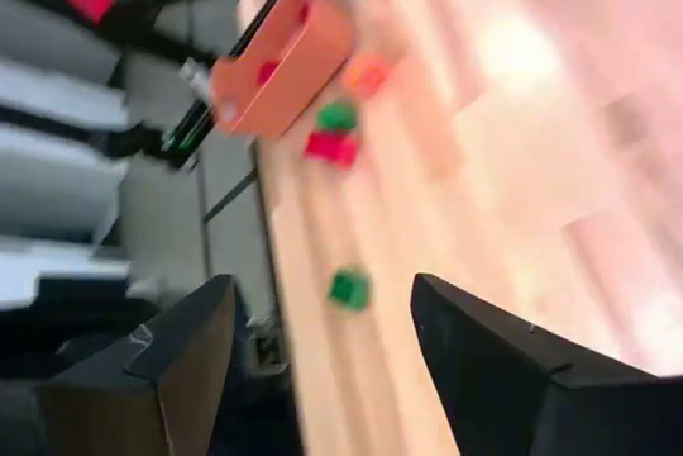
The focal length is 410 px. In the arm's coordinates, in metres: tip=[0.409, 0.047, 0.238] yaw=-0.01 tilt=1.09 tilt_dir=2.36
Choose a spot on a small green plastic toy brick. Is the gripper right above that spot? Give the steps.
Small green plastic toy brick: at (350, 283)
Going straight down, the gripper lands at: (640, 326)
Gap right in the image: about -0.214 m
Gap up in the image: about 0.052 m
Image right, in the arm's axes = (cos(yaw), sin(yaw)) = (cos(-0.01), sin(-0.01)) = (1.000, -0.010)
Image up, in the arm's axes = (-sin(yaw), cos(yaw)) = (0.010, 1.000)
Move = gap right * image right + gap up * image up = -0.214 * (1.000, -0.010) + 0.052 * (0.010, 1.000) = (-0.213, 0.054) m
Target = tip + move = (0.409, 0.047) + (-0.213, 0.054) = (0.196, 0.101) m
Length of the move = sqrt((-0.213)^2 + 0.054^2) = 0.220 m
Lined up (within 0.02 m)? 0.220 >= 0.02, so no
